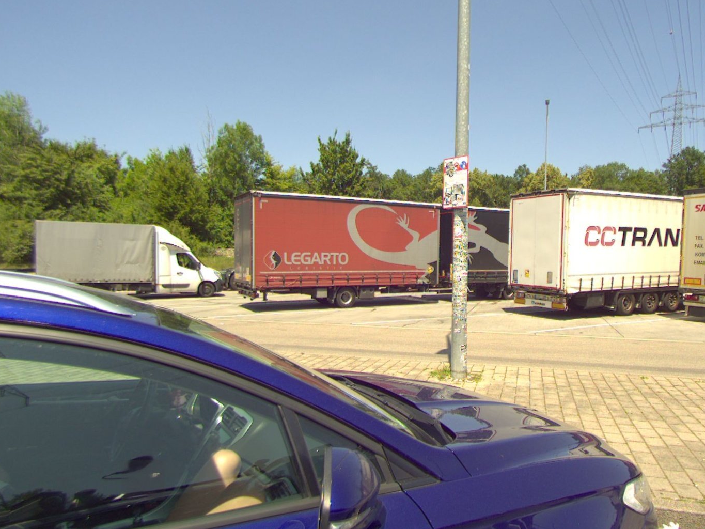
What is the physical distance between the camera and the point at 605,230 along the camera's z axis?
53.2 feet

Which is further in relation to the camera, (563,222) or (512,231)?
(512,231)

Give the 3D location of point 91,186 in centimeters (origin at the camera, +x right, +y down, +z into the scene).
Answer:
(-2046, -591, 4206)

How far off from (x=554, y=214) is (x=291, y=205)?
29.2ft

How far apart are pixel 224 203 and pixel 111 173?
1198 cm

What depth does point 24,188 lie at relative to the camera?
125 ft

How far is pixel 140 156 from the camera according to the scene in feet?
154

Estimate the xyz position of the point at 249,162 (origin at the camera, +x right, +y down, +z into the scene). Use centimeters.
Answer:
(-823, -785, 4221)

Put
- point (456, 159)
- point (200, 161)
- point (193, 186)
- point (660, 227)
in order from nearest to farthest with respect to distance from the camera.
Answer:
1. point (456, 159)
2. point (660, 227)
3. point (193, 186)
4. point (200, 161)

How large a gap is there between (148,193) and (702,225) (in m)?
34.8

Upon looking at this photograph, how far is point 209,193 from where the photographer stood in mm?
46645

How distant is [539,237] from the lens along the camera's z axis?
16.2m

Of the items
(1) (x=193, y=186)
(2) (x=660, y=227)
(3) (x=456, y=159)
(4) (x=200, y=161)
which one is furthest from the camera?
(4) (x=200, y=161)

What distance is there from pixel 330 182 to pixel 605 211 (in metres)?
30.1

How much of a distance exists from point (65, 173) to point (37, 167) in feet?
6.01

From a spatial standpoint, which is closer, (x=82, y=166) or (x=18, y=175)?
(x=18, y=175)

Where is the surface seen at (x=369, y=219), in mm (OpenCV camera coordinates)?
(690, -1645, 19564)

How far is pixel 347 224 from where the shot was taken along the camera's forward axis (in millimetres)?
19213

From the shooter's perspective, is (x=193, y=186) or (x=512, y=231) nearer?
(x=512, y=231)

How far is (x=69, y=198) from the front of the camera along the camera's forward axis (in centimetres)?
3850

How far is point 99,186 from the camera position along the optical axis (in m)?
42.5

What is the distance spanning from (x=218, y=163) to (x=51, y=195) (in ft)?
39.4

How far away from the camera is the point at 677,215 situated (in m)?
15.3
